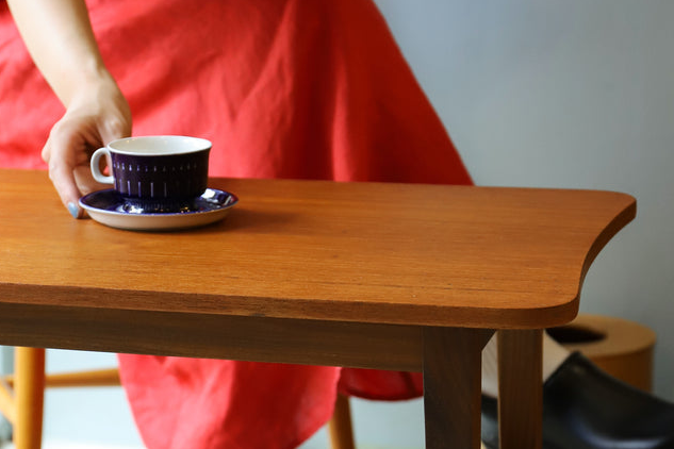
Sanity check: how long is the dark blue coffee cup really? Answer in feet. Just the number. 0.3
